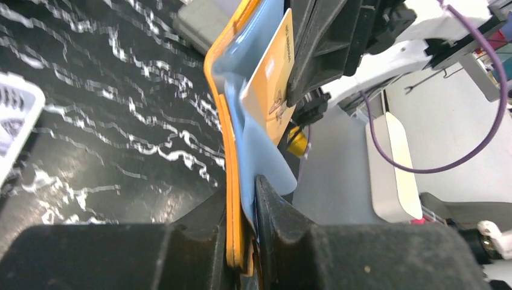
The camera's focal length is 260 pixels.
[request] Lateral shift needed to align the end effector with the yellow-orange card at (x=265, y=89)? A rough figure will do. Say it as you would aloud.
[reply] Right one centimetre
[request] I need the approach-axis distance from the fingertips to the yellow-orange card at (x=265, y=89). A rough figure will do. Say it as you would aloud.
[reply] Two centimetres
